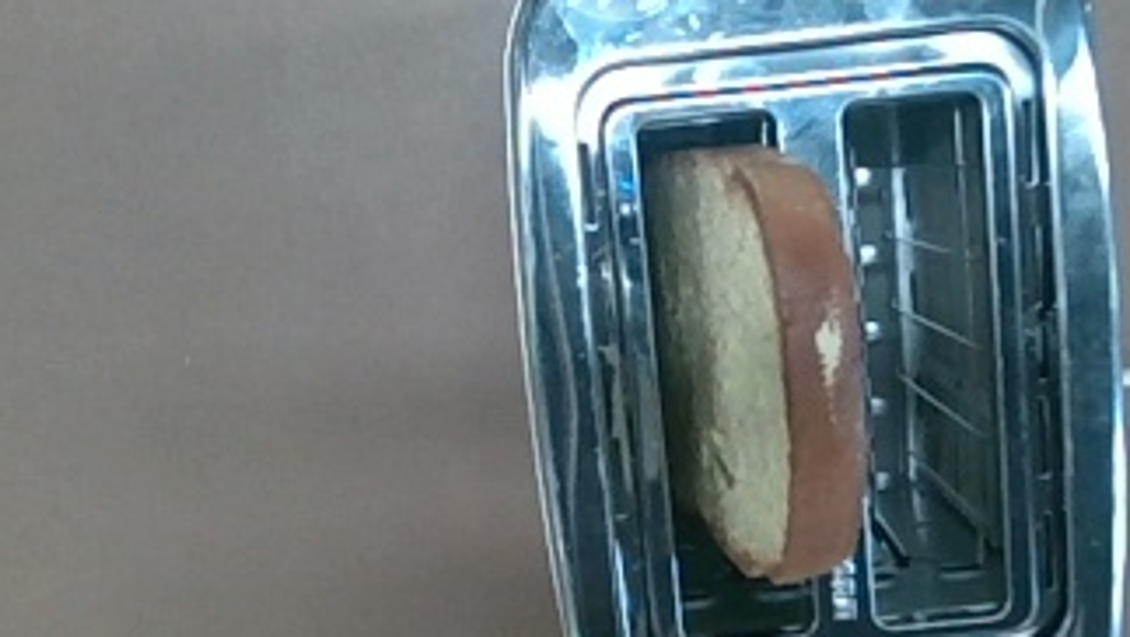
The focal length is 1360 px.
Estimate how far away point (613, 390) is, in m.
0.355
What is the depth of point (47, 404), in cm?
53.7
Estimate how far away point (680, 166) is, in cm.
35.6
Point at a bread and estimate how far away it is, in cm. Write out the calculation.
Position in the image: (757, 299)
Edge pixels: (743, 150), (781, 582)
Span in the image = √((781 − 743)² + (582 − 150)²) = 434 px
True span ≈ 10.3 cm
Distance from the camera = focal length × true span / span in the image = 1360 × 10.3 / 434 = 32.3 cm
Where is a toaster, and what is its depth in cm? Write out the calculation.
Position in the image: (879, 26)
Edge pixels: (527, 365), (1116, 322)
Span in the image = √((1116 − 527)² + (365 − 322)²) = 591 px
True span ≈ 15.4 cm
Distance from the camera = focal length × true span / span in the image = 1360 × 15.4 / 591 = 35.4 cm
